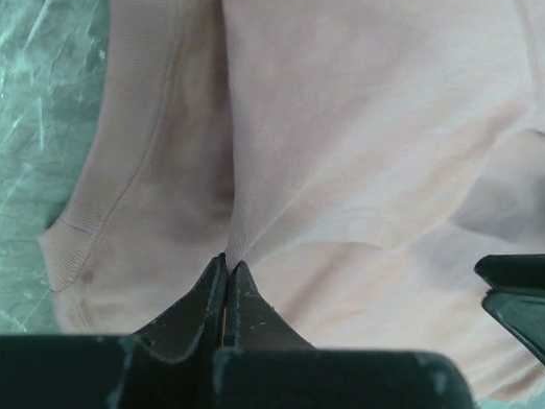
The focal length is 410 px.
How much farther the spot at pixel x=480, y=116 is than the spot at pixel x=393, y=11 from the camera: 54 millimeters.
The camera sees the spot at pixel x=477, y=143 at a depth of 248 millimeters.
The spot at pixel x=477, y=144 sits 249 millimeters from the camera.
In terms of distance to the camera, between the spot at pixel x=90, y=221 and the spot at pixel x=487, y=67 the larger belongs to the spot at pixel x=487, y=67.
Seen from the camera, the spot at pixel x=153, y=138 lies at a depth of 168 millimeters.
